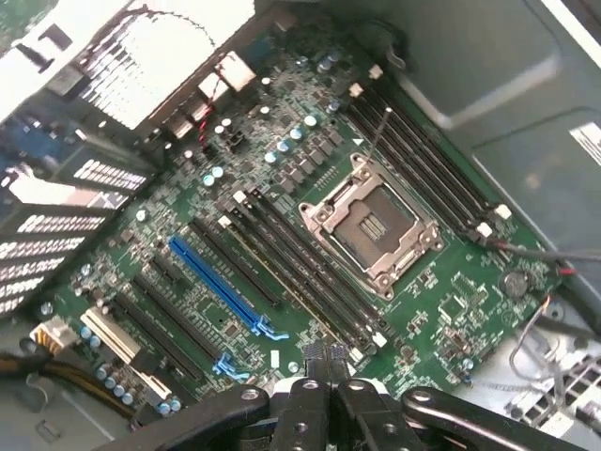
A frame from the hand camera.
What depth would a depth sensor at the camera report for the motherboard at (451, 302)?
11.7 inches
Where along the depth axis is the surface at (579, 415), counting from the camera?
10.0 inches
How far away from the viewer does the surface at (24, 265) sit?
8.8 inches
